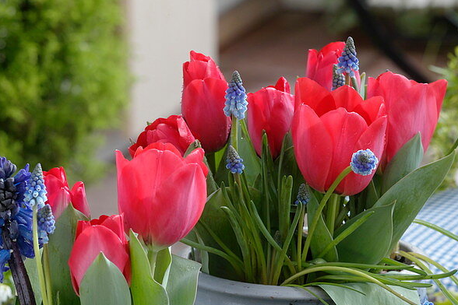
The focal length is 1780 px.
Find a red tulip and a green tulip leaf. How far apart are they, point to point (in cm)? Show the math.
Red tulip: at (335, 134), depth ≈ 128.7 cm
Green tulip leaf: at (146, 302), depth ≈ 122.0 cm
Gap in the image plane ≈ 18.0 cm
Depth gap = 128.7 - 122.0 = 6.7 cm
Straight-line distance = sqrt(gap in the image plane^2 + depth gap^2) = sqrt(18.0^2 + 6.7^2) = 19.2 cm
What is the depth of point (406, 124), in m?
1.347
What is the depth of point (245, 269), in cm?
138.6
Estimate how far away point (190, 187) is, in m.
1.198
